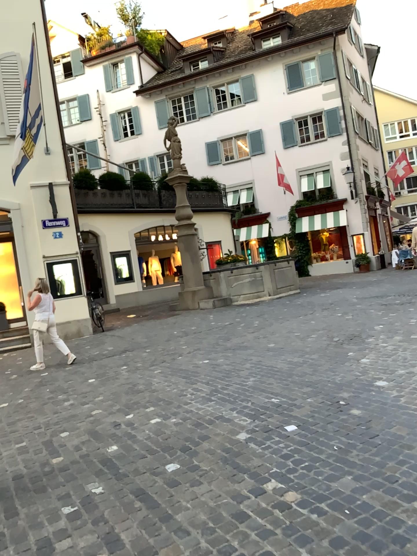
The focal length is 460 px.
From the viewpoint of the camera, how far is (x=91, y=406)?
15.5ft

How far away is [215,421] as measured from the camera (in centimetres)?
381

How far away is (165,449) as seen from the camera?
3398 mm

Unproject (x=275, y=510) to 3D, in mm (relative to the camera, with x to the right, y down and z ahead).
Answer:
(362, 1265, 2451)

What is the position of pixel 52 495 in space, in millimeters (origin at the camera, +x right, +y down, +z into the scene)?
(-991, 1424, 2949)

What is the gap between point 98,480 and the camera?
3064mm

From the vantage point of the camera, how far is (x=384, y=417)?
11.3ft

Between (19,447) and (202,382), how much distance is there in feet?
6.17

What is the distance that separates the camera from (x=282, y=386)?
4.43 m

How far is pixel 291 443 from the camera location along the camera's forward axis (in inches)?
127

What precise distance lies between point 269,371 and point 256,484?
89.7 inches

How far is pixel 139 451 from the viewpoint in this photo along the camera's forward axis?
3.42 meters

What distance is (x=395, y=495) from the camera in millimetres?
2428

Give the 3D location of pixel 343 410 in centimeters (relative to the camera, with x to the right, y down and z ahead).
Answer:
(108, 110, 367)
